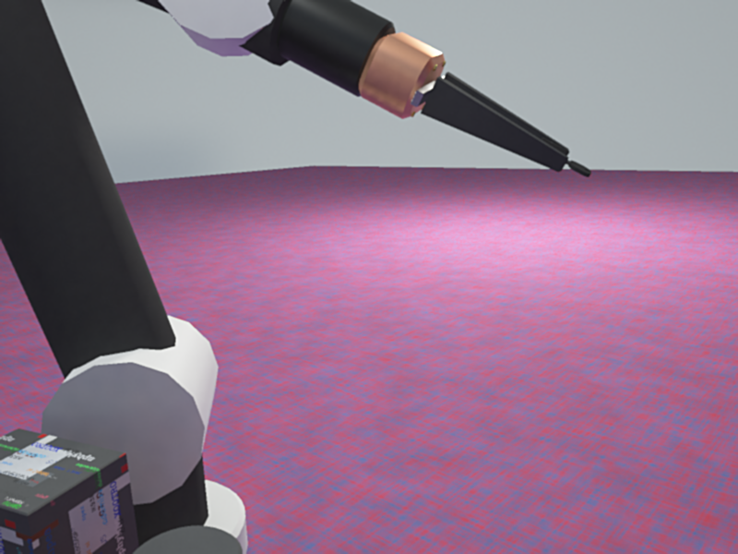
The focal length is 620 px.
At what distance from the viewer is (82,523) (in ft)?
1.109

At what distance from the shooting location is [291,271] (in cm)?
157.9

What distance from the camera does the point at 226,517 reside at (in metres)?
0.515

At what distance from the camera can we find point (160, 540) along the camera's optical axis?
0.313 metres

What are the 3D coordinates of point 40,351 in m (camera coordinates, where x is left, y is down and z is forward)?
(0.553, 0.125, 1.048)

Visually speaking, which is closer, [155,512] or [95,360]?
[95,360]

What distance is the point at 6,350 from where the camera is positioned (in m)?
1.058

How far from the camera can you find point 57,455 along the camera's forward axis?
0.363 m

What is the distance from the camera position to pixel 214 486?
56.1 cm

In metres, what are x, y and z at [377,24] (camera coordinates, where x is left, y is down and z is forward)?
(-0.007, -0.197, 0.486)

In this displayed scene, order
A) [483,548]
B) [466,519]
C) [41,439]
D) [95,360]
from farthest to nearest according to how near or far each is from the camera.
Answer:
[466,519]
[483,548]
[95,360]
[41,439]

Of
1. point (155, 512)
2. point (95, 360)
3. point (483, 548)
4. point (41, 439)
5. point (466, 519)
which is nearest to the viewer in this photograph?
point (41, 439)

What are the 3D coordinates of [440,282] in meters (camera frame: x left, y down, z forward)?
(-0.163, 0.012, 1.419)

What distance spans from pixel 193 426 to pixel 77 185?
7.15 inches

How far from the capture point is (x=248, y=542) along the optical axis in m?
0.537

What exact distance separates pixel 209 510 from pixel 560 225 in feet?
6.025

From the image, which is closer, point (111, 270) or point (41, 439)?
point (41, 439)

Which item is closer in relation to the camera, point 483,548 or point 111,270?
point 111,270

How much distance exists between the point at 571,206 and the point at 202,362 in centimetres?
237.9

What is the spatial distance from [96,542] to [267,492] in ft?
0.904

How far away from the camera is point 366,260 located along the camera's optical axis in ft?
5.510

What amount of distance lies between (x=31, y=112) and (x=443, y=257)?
1361 mm

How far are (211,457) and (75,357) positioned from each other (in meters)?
0.287
